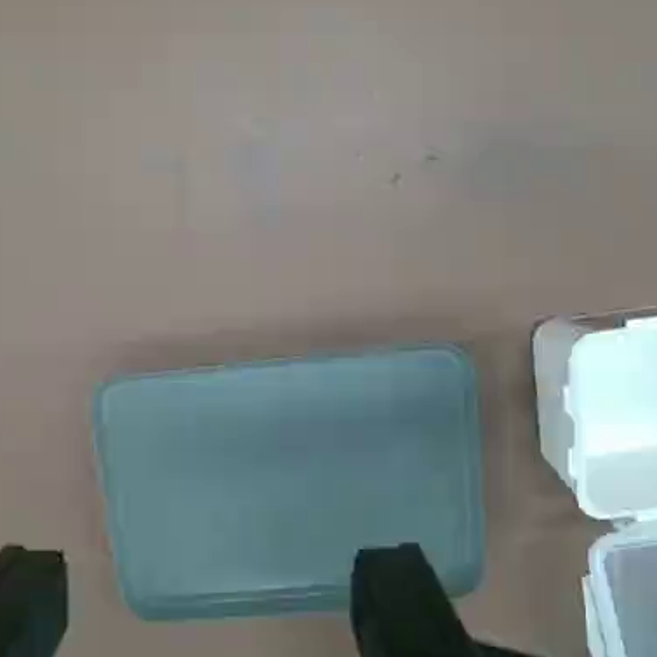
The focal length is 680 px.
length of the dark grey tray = 0.355 m
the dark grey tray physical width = 0.250 m
